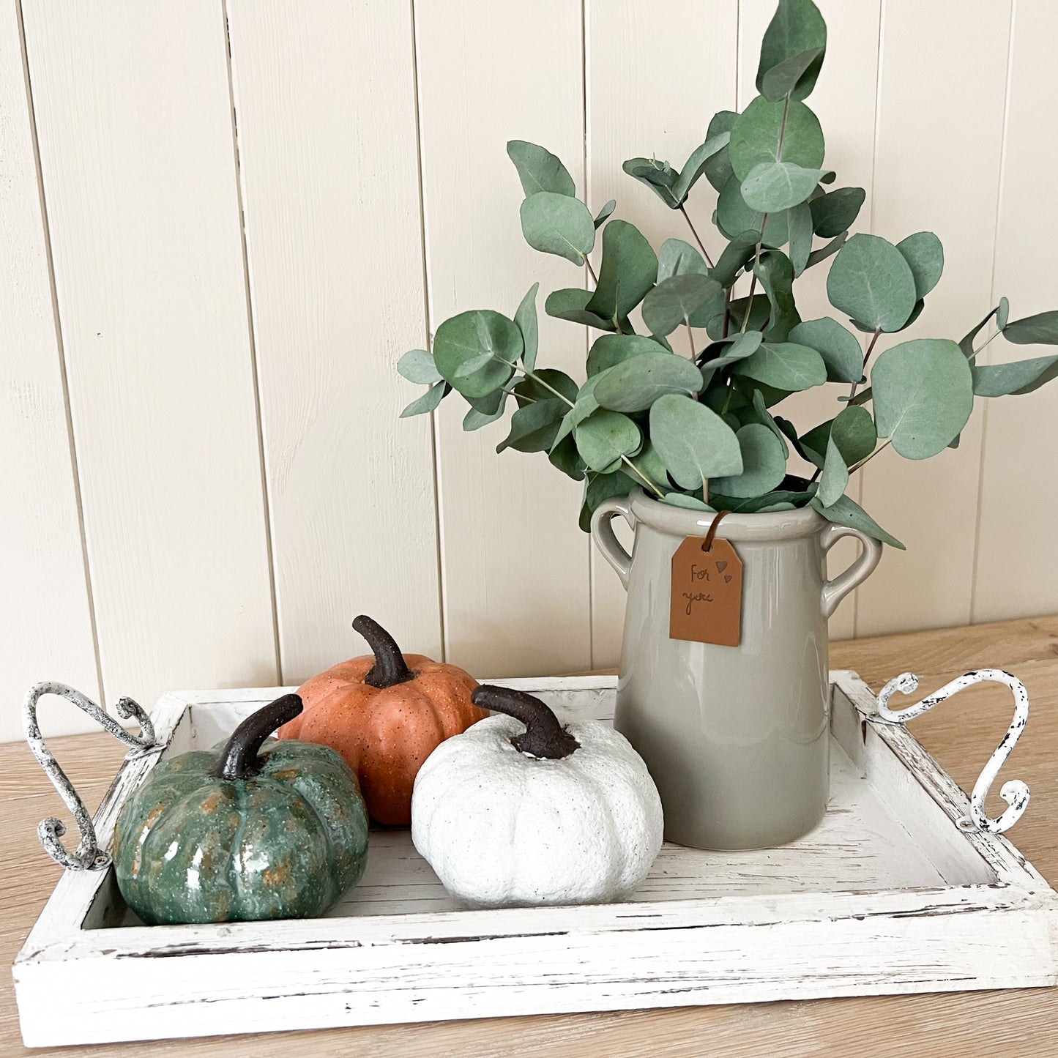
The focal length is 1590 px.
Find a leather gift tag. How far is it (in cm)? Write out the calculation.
Location: (706, 592)
Edges: (703, 537), (708, 642)
Span in the image = √((708 − 703)² + (642 − 537)²) = 105 px
True span ≈ 5.8 cm
Distance = focal length × true span ÷ span in the image = 1590 × 5.8 ÷ 105 = 87.8 cm
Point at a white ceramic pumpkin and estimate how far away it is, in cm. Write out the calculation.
Location: (537, 808)
Edges: (414, 789), (661, 829)
Span in the image = √((661 − 414)² + (829 − 789)²) = 250 px
True span ≈ 13.2 cm
Distance = focal length × true span ÷ span in the image = 1590 × 13.2 ÷ 250 = 84.0 cm
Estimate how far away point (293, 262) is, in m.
1.055
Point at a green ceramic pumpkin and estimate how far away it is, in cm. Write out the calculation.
Location: (244, 829)
Edges: (116, 870), (358, 794)
Span in the image = √((358 − 116)² + (870 − 794)²) = 254 px
True span ≈ 13.0 cm
Distance = focal length × true span ÷ span in the image = 1590 × 13.0 ÷ 254 = 81.4 cm
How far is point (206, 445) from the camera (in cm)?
107.4
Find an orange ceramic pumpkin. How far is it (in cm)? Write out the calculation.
Location: (385, 717)
Edges: (368, 813), (415, 654)
Span in the image = √((415 − 368)² + (813 − 654)²) = 166 px
True span ≈ 9.8 cm
Distance = focal length × true span ÷ span in the image = 1590 × 9.8 ÷ 166 = 93.9 cm
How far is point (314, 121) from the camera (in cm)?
103.4
